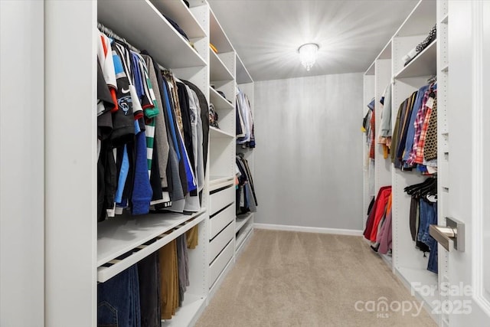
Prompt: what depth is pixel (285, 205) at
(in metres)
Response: 4.09 m

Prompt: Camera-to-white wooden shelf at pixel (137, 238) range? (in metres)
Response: 1.43 m

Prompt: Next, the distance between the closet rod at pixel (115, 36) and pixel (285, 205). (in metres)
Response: 3.24 m

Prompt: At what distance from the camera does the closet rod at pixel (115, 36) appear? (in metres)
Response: 1.54 m

